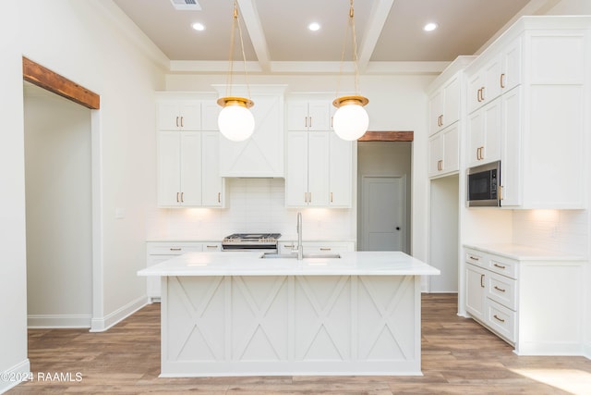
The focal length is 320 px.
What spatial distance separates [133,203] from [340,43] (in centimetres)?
337

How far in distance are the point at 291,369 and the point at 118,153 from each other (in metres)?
3.00

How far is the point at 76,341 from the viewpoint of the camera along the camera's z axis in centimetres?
312

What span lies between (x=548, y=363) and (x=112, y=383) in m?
3.52

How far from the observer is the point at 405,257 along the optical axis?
2.72 metres

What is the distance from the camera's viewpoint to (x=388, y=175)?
257 inches

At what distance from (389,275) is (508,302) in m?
1.47

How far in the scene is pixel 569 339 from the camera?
9.19 ft

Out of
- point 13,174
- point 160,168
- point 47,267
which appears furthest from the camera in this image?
point 160,168

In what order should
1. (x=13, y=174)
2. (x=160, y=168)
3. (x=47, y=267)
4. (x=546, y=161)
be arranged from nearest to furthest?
(x=13, y=174), (x=546, y=161), (x=47, y=267), (x=160, y=168)

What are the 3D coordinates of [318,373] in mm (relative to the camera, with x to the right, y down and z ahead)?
(178, 1379, 2494)

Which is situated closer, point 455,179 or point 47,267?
point 47,267

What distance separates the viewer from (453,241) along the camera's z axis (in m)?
4.82

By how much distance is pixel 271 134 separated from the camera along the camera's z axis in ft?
14.4

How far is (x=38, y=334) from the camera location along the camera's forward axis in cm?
328

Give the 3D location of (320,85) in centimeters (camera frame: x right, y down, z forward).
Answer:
(39, -173, 492)

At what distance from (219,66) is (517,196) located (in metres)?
4.18

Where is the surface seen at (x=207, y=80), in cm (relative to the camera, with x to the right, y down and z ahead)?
(-137, -183, 495)

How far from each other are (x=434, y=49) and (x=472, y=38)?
0.46 metres

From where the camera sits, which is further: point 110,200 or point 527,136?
point 110,200

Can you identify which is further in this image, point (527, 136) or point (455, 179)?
point (455, 179)

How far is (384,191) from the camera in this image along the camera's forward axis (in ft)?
21.6

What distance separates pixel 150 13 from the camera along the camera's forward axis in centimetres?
354
